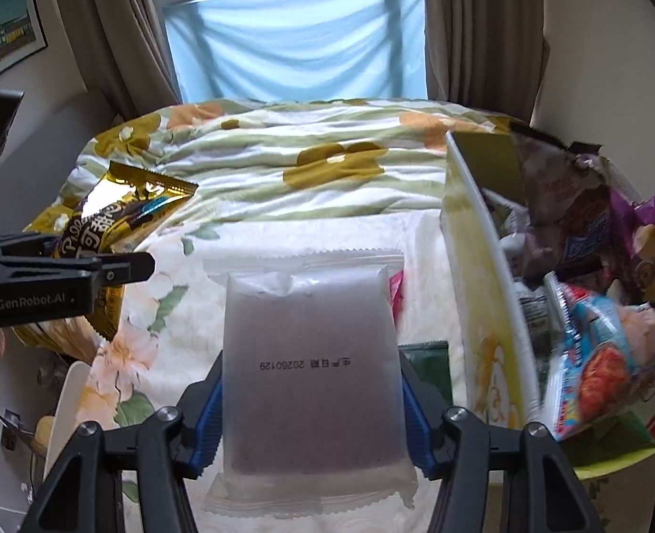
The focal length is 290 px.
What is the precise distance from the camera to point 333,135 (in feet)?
2.748

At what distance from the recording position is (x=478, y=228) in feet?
0.623

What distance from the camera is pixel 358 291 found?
0.108m

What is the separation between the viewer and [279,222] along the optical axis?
1.263ft

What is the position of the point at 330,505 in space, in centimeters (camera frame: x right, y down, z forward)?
(0.2, 8.2, 7.6)

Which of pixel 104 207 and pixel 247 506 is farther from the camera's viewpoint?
pixel 104 207

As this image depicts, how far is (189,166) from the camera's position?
2.812 feet

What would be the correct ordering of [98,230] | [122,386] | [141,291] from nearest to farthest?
[98,230]
[122,386]
[141,291]

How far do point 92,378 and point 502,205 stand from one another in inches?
19.05

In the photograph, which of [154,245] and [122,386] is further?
[154,245]

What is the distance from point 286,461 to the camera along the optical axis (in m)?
0.078

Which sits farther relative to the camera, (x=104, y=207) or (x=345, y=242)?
(x=345, y=242)

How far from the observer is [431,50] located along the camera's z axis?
0.949m

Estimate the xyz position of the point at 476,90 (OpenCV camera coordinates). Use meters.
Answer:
(0.721, -0.843, 1.072)

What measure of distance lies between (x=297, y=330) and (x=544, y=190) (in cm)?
20.6

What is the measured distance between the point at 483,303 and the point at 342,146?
0.721 metres

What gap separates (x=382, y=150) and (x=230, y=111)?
724 millimetres

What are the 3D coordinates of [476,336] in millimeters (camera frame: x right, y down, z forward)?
(118, 53, 203)

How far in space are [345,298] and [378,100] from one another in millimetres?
1225

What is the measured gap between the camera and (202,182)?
802 millimetres

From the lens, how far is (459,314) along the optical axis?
0.860ft

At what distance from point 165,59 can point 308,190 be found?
1.156m

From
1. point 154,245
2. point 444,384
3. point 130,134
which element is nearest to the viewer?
point 444,384
